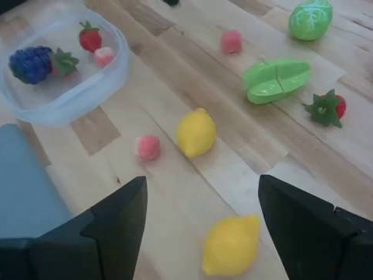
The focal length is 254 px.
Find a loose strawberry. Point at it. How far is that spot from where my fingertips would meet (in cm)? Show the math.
Where the fingertips would meet: pixel (204, 184), depth ≈ 10.9 cm
Loose strawberry: pixel (326, 106), depth ≈ 25.8 cm
Ahead = object depth - fingertip depth = 25.8 - 10.9 = 14.9 cm
Right of the fingertips ≈ 14.0 cm
Down from the fingertips ≈ -5.4 cm
Total distance = sqrt(ahead^2 + right^2 + down^2) = sqrt(14.9^2 + 14.0^2 + (-5.4)^2) = 21.1 cm
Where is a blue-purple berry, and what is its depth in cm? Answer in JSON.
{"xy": [32, 64], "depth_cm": 34.1}
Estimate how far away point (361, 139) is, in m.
0.27
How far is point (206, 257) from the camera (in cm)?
20.9
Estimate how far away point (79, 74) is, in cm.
37.0
